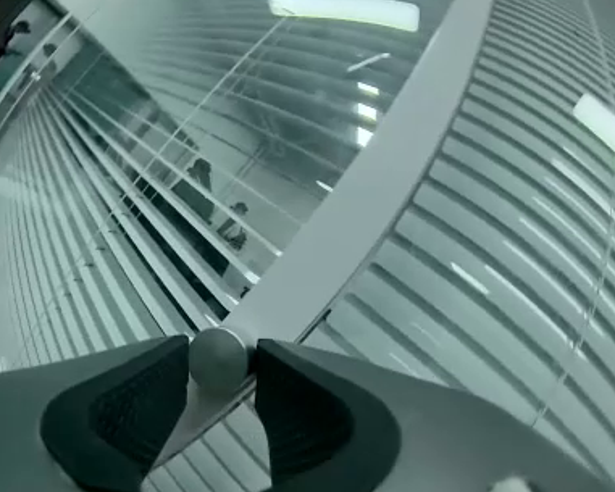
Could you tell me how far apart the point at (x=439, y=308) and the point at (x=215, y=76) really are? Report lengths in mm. 273 mm
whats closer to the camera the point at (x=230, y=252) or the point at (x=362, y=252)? the point at (x=362, y=252)
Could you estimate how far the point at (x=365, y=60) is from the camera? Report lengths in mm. 177 mm
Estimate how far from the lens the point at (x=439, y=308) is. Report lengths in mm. 128 mm
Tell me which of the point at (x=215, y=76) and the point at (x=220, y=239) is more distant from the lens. the point at (x=215, y=76)
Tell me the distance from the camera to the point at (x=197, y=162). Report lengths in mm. 181 mm
